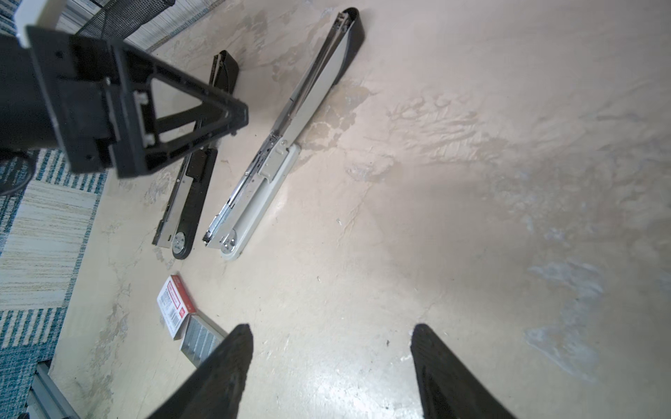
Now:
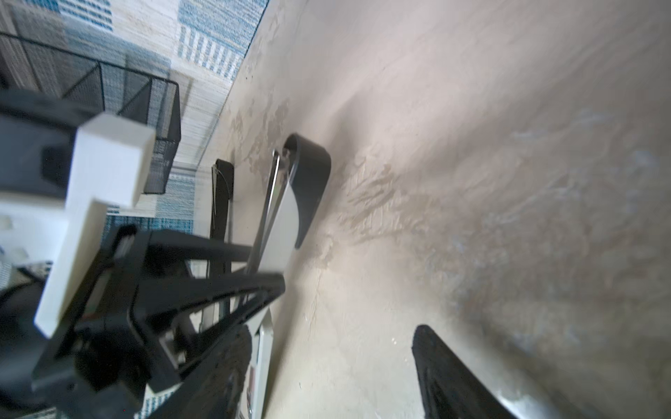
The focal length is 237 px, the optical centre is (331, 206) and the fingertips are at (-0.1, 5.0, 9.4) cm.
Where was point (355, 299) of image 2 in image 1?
[411, 207]
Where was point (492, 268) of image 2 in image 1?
[547, 192]
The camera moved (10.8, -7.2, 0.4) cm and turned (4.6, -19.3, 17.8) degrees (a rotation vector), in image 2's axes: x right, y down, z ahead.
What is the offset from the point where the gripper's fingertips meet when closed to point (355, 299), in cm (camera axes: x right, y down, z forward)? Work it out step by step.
Same point in image 1: (411, 207)
Lens distortion: small
Corrected for the turn = (411, 207) rotated by (-4.6, 19.3, -17.8) degrees = (513, 185)
Shift in x = 513 − 355 = 158 px
Pixels from centre = 513 − 331 = 182 px
Depth = (focal length × move right − pixels from centre × move ahead) ÷ shift = (237 × 10.8 − 182 × 0.4) ÷ 158 = (2559.6 − 72.8) ÷ 158 = 2486.8 ÷ 158 = 15.7 cm
Right of the camera ≈ 1.6 cm
Down from the camera ≈ 5.8 cm
Offset = (right, down, depth) − fingertips = (1.6, 5.8, 15.7) − (-0.1, 5.0, 9.4) = (1.7, 0.8, 6.3) cm
Would the fingertips close on that exact spot? no
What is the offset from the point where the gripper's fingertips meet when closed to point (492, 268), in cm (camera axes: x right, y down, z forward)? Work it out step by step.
Same point in image 1: (547, 192)
Lens distortion: small
Corrected for the turn = (547, 192) rotated by (-4.6, 19.3, -17.8) degrees = (737, 93)
Shift in x = 737 − 492 = 245 px
Pixels from centre = 737 − 331 = 406 px
Depth = (focal length × move right − pixels from centre × move ahead) ÷ shift = (237 × 10.8 − 406 × 0.4) ÷ 245 = (2559.6 − 162.4) ÷ 245 = 2397.2 ÷ 245 = 9.8 cm
Right of the camera ≈ 6.7 cm
Down from the camera ≈ 2.4 cm
Offset = (right, down, depth) − fingertips = (6.7, 2.4, 9.8) − (-0.1, 5.0, 9.4) = (6.8, -2.6, 0.4) cm
Would the fingertips close on that exact spot? no
